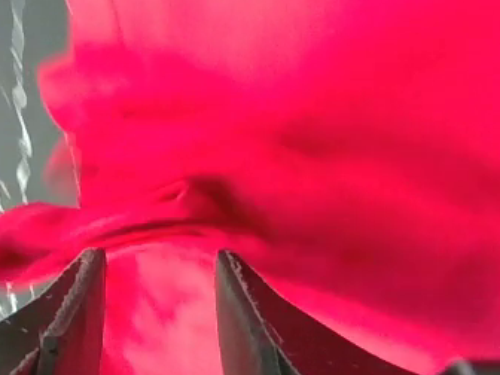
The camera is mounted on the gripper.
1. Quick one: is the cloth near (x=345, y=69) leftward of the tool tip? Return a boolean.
False
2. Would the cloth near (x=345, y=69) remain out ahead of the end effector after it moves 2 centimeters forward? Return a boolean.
True
